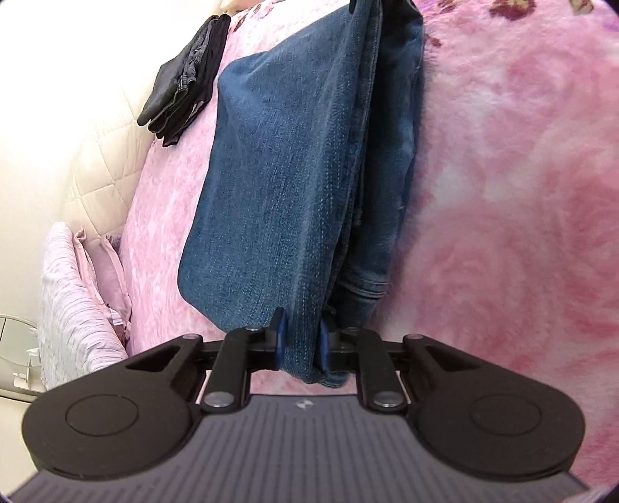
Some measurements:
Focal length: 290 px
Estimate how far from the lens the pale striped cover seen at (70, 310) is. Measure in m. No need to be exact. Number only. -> 0.53
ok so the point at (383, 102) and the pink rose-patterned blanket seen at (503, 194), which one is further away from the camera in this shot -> point at (383, 102)
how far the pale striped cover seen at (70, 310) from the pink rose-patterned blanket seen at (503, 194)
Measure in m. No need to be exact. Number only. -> 0.82
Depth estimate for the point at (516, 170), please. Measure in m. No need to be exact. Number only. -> 0.11
